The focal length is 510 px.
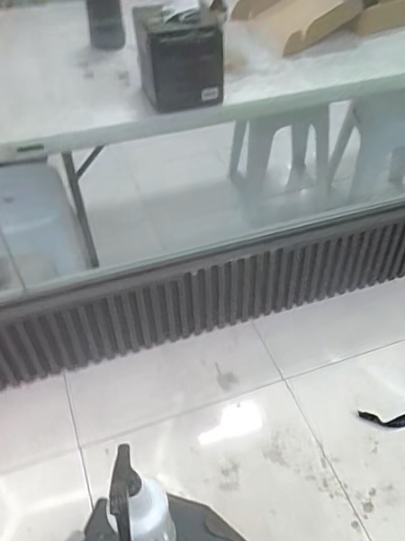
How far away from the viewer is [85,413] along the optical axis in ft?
4.663

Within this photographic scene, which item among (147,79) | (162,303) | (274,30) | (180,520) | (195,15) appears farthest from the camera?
(162,303)

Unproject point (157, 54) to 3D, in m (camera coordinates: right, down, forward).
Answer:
(-0.095, -0.455, 1.115)

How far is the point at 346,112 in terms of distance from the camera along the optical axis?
189.2cm

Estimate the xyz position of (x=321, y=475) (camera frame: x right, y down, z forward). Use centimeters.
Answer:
(30.7, 52.9, 127.3)

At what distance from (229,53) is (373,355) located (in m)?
0.941

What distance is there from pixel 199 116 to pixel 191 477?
2.901ft

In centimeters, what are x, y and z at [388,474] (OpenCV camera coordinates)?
(47.6, 52.4, 125.9)

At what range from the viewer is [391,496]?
1.220 meters

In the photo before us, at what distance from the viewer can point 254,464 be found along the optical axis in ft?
4.294

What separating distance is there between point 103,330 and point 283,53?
876mm

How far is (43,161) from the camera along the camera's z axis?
153.7 centimetres

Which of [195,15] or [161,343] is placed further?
[161,343]

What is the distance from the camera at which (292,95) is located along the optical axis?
4.066 ft

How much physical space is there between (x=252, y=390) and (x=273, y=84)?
0.824 meters

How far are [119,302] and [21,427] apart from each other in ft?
1.483

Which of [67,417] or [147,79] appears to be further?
[67,417]

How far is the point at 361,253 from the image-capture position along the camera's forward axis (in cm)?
160.6

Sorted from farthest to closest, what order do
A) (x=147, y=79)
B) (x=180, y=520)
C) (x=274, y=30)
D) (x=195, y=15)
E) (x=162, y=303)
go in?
1. (x=162, y=303)
2. (x=274, y=30)
3. (x=147, y=79)
4. (x=195, y=15)
5. (x=180, y=520)

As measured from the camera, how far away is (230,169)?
215.5cm

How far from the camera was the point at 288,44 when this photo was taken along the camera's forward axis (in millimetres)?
1308

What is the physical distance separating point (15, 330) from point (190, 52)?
2.600ft

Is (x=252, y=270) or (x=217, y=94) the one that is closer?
(x=217, y=94)
